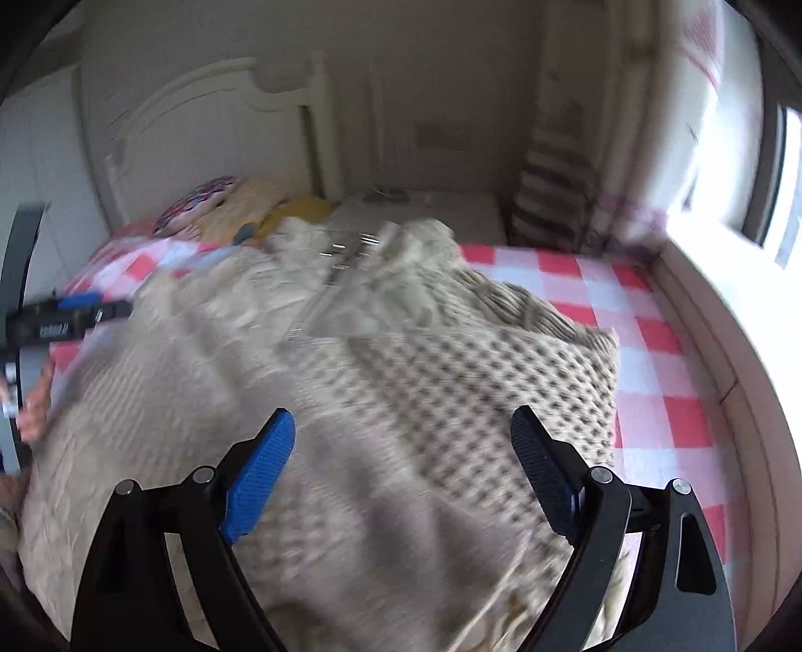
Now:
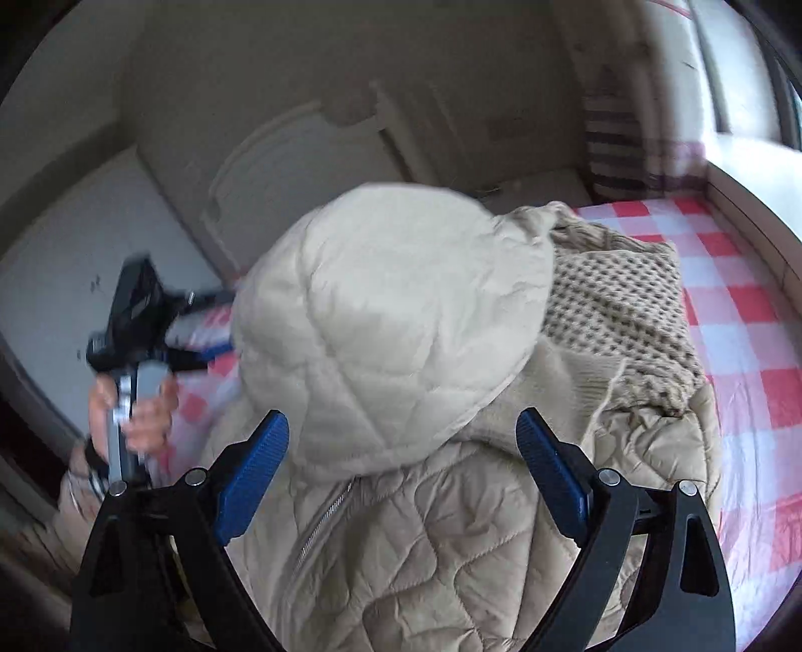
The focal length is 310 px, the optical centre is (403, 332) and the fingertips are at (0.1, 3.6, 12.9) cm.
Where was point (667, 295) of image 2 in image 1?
[596, 418]
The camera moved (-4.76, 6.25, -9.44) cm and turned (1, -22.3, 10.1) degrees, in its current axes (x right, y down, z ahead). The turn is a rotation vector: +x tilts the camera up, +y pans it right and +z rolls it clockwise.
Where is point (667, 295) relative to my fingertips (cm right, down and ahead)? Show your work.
Match in image 1: (596, 418)
Lens distortion: too large to triangulate
Depth by eye: about 20.0 cm
Right of the camera: about 23.5 cm
Down from the camera: about -3.3 cm
Offset = (right, down, depth) - fingertips = (23.5, -3.3, 20.0) - (0.1, 3.6, 12.9) = (23.4, -6.9, 7.1) cm
Would the fingertips close on that exact spot? no
